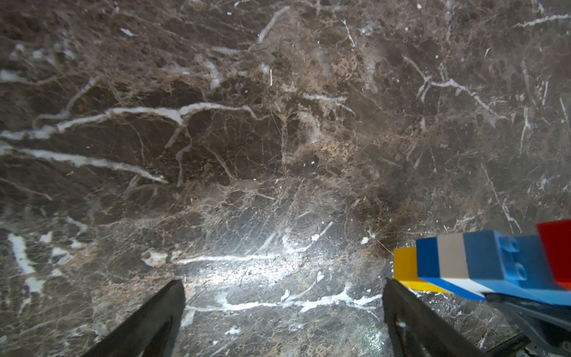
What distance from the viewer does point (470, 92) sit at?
0.870ft

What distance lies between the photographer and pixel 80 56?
12.8cm

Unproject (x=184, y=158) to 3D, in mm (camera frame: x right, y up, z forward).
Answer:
(-75, 15, 153)

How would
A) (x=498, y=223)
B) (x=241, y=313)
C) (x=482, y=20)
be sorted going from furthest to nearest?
1. (x=498, y=223)
2. (x=482, y=20)
3. (x=241, y=313)

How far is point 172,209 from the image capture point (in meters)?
0.153

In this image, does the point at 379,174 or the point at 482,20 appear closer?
the point at 379,174

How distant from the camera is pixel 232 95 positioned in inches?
6.36

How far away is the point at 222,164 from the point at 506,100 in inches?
16.41

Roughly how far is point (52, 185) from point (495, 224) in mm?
519

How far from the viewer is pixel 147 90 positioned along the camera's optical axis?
0.463ft

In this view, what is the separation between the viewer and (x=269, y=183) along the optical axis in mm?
178

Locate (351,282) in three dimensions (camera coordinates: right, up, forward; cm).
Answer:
(7.6, -10.7, 22.0)

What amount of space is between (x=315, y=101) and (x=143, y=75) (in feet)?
0.449

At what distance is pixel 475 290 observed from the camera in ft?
0.508

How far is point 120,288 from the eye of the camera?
14.5 cm

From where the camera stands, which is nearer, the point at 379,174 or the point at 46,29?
the point at 46,29

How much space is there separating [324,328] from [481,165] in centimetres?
30.3
